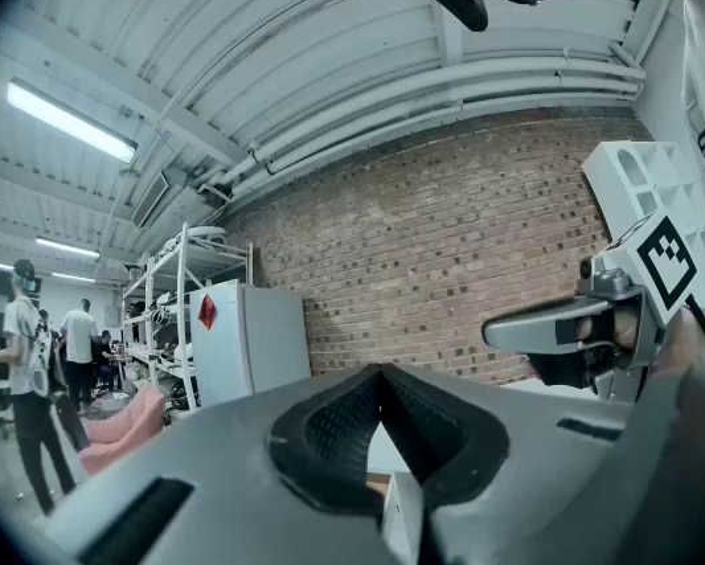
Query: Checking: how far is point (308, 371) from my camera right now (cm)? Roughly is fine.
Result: The estimated depth of point (308, 371) from the camera is 132 centimetres.
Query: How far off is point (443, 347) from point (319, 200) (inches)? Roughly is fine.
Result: In the real scene, point (319, 200) and point (443, 347) are separated by 55 inches, point to point.
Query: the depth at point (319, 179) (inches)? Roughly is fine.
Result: The distance from the camera to point (319, 179) is 61 inches.
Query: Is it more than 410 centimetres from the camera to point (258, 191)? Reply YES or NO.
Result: NO
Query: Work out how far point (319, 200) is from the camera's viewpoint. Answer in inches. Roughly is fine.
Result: The distance from the camera to point (319, 200) is 60 inches.
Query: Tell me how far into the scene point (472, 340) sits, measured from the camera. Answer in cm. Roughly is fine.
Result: In camera coordinates, point (472, 340) has a depth of 100 centimetres.
